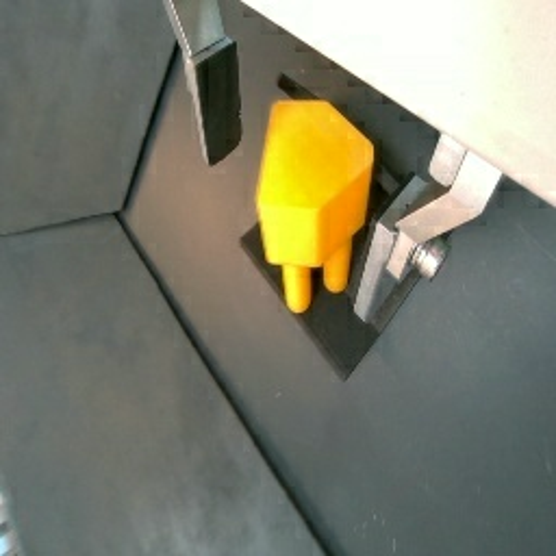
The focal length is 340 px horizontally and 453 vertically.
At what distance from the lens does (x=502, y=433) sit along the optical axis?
22.7 centimetres

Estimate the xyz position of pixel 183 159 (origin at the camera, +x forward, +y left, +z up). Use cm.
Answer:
(35.6, 9.3, 9.3)

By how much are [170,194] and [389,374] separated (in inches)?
10.31

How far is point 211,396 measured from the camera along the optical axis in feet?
1.13

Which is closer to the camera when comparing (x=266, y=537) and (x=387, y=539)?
(x=387, y=539)

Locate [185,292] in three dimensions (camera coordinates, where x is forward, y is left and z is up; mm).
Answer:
(373, 95, -12)

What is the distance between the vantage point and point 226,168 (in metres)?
0.33

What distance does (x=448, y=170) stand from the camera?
90mm

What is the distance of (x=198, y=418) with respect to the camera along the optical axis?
0.34 meters

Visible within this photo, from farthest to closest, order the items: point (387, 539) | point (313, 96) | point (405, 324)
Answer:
1. point (387, 539)
2. point (405, 324)
3. point (313, 96)

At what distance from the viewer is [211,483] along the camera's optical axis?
317mm

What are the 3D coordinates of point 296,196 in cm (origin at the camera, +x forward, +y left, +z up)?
(17.2, -1.3, 3.1)

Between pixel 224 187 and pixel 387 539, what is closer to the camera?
pixel 387 539

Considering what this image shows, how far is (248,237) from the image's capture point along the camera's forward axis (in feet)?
0.93

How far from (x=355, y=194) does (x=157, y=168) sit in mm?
269

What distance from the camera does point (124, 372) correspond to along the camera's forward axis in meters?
0.35

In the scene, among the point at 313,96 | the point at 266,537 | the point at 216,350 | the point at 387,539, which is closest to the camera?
the point at 313,96

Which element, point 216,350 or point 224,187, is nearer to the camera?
point 224,187

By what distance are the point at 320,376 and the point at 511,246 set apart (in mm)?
159

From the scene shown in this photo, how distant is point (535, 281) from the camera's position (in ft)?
0.69

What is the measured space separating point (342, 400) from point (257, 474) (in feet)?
0.33

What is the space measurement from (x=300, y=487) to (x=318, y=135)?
0.803 feet

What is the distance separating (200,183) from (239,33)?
0.366 ft
